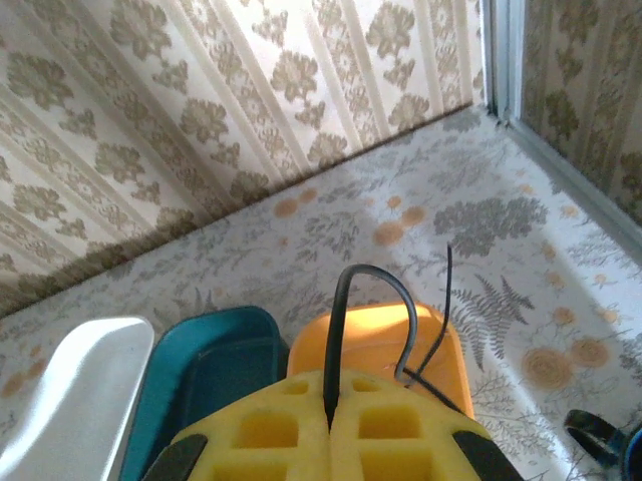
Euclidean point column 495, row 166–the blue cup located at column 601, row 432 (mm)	351
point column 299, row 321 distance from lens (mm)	487
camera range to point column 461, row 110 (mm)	613
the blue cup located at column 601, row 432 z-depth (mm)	263
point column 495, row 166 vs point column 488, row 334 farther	point column 495, row 166
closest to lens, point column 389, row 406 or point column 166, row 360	point column 389, row 406
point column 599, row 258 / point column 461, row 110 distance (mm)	312
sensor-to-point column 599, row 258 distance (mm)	406
